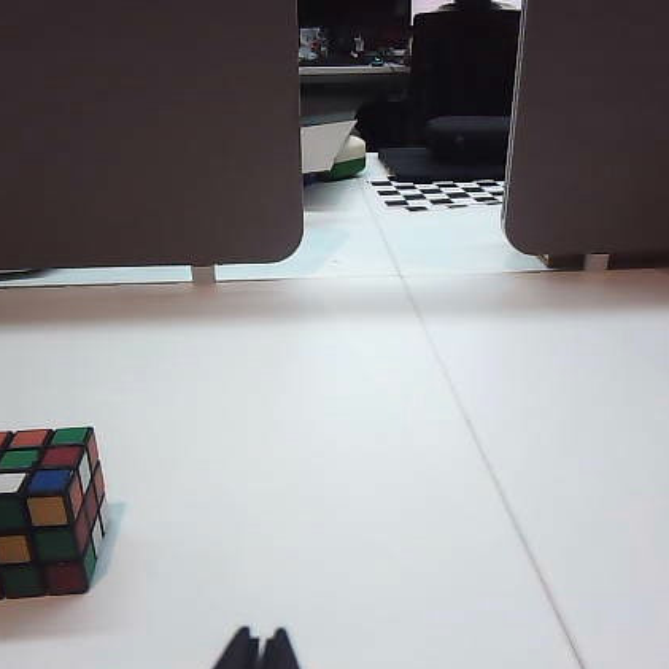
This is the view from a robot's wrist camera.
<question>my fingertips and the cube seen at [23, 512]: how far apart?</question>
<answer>25.2 cm</answer>
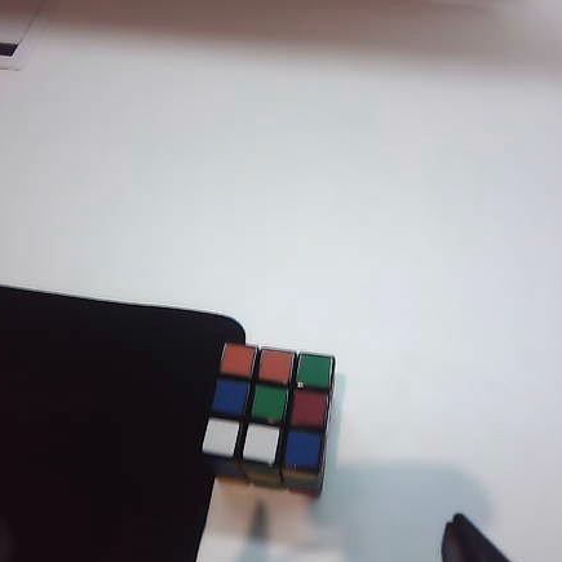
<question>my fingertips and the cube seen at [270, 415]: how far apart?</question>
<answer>17.8 cm</answer>
